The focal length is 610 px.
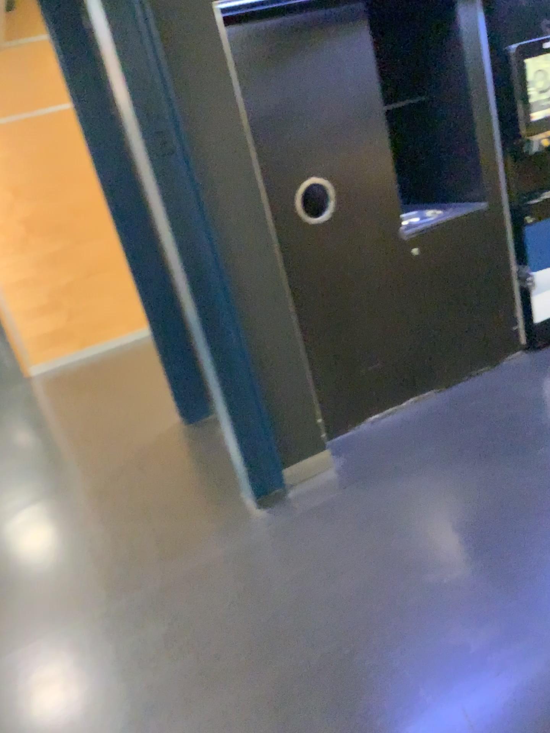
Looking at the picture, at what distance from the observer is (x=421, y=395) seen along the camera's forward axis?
3.11 meters

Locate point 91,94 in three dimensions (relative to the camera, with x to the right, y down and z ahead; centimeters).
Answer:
(-88, -127, 296)

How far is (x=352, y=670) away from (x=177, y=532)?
106cm

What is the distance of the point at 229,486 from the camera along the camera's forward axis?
2.80m

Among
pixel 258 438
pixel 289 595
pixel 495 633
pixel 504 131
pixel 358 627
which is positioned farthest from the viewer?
pixel 504 131

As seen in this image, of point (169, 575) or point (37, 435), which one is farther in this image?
point (37, 435)

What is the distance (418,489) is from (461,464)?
23 centimetres

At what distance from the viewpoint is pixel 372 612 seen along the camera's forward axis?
1.87 meters

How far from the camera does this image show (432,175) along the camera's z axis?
327 centimetres

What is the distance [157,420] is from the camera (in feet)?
12.3

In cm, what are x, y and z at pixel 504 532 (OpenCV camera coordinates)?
(77, 58, 205)

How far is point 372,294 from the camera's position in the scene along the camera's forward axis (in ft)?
9.48

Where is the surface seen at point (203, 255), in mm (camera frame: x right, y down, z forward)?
(-263, -388, 2299)

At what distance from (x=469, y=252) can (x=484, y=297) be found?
0.86ft

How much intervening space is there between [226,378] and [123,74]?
3.77 ft

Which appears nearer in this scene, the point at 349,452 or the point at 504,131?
the point at 349,452

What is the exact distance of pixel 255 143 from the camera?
2488 millimetres

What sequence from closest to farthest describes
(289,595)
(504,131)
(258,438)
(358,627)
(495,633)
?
1. (495,633)
2. (358,627)
3. (289,595)
4. (258,438)
5. (504,131)

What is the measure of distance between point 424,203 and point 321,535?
188 cm

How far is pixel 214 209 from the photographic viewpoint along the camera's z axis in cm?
229

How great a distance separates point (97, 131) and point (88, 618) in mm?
2252

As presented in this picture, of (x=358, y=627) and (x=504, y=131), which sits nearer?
(x=358, y=627)

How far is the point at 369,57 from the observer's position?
263 centimetres
